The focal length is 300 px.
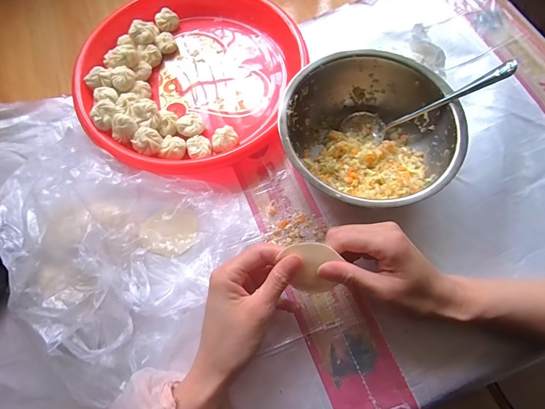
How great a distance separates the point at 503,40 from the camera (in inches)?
16.97

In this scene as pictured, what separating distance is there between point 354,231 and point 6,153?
436mm

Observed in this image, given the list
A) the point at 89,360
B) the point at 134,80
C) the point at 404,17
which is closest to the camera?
the point at 89,360

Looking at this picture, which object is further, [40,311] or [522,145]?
[522,145]

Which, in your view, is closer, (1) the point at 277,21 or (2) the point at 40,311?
(2) the point at 40,311

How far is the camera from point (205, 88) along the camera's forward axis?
416 mm

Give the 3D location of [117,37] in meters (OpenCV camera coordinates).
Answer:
(-0.223, -0.241, 0.434)

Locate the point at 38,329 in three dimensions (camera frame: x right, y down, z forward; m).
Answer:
(-0.195, 0.104, 0.252)

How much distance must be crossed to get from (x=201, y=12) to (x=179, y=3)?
0.107 feet

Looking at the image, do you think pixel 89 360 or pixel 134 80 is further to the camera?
pixel 134 80

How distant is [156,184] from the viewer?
0.319m

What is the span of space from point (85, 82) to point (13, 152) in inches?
5.03

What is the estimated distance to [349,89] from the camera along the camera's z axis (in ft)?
1.246

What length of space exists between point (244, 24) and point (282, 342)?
17.23 inches

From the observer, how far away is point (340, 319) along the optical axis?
31.0 centimetres

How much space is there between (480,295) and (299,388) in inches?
7.32

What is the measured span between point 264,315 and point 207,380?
6.6cm

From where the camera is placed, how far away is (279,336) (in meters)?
0.307

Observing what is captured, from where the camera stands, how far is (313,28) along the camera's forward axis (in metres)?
0.458

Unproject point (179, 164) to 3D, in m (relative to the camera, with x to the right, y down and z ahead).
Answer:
(-0.111, -0.048, 0.360)

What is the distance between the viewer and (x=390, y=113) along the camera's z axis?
385 millimetres

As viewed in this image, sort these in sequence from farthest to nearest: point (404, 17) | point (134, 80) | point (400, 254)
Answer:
point (404, 17), point (134, 80), point (400, 254)

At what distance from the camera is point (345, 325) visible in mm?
308
